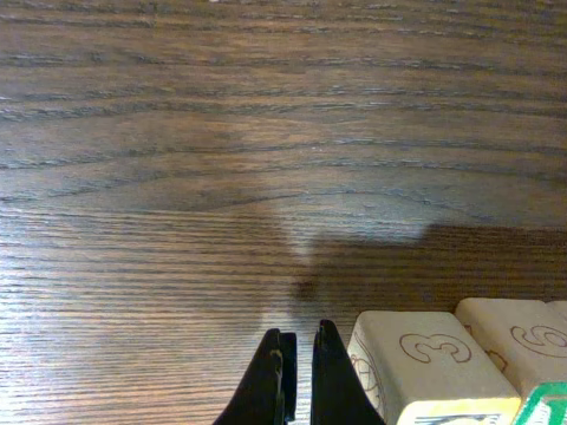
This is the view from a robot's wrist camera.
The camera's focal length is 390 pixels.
<question>please estimate depth for the spot at (209,289)
Measure in centimetres. Say it as you would aloud.</question>
<answer>ten centimetres</answer>
<question>The spot at (278,316) and the spot at (477,74): distance in centimetres? Say it as you would aloud.</question>
<answer>eight centimetres</answer>
<question>Along the viewing direction, how far away is the spot at (189,39) in centimetres? Say it as you would aloud.</question>
<answer>seven centimetres</answer>
<question>Tell me if the spot at (278,316) is nearer to the camera than 20 centimetres. Yes or no?</question>
<answer>yes</answer>
<question>Relative to the camera, is the spot at (169,331) farther off than the spot at (444,24)? Yes or no?</question>
<answer>yes</answer>
<question>how far away is the spot at (444,24) from the spot at (169,331)
Measure in centimetres. Say it as you would aloud.</question>
<answer>ten centimetres</answer>
